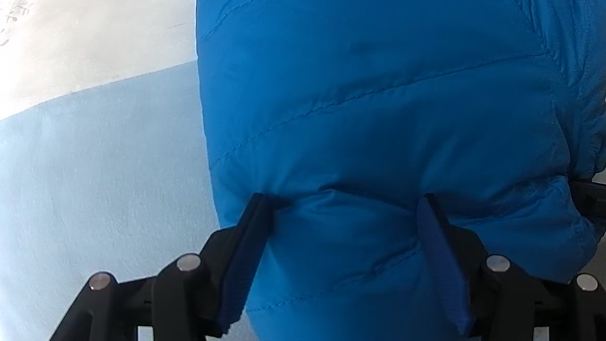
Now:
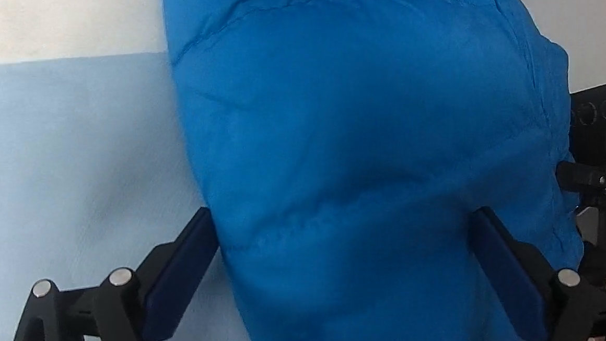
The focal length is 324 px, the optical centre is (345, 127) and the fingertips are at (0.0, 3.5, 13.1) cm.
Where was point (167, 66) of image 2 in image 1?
[197, 67]
